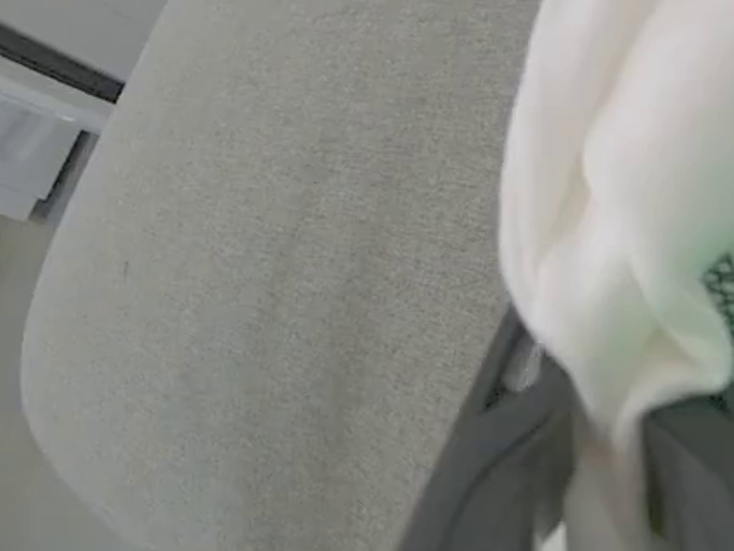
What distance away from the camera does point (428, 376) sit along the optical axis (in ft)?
0.964

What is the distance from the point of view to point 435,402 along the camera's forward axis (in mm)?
285

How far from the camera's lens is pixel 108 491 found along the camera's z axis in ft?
1.541

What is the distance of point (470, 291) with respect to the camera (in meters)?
0.288
